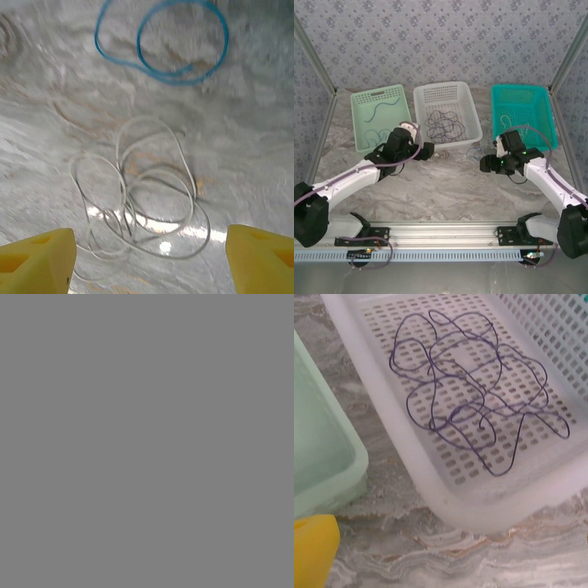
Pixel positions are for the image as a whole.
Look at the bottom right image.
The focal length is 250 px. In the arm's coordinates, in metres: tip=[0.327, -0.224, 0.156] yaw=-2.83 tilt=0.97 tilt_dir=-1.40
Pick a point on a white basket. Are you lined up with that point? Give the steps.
White basket: pixel (507, 504)
Going straight down, the gripper lands at: (431, 553)
Offset right in the picture ≈ 0.032 m
Offset up in the picture ≈ 0.019 m
Picture right, in the arm's axes = (cos(yaw), sin(yaw)) = (cos(-2.83), sin(-2.83)) = (-0.952, -0.307)
Picture up, in the arm's axes = (-sin(yaw), cos(yaw)) = (0.307, -0.952)
Move = offset right × picture right + offset up × picture up = 0.032 × (-0.952, -0.307) + 0.019 × (0.307, -0.952) = (-0.025, -0.028) m
Goal = tip + move = (0.327, -0.224) + (-0.025, -0.028) = (0.302, -0.252) m
Distance to move = √((-0.025)² + (-0.028)²) = 0.038 m
Lined up (within 0.02 m)? 0.038 ≥ 0.02, so no
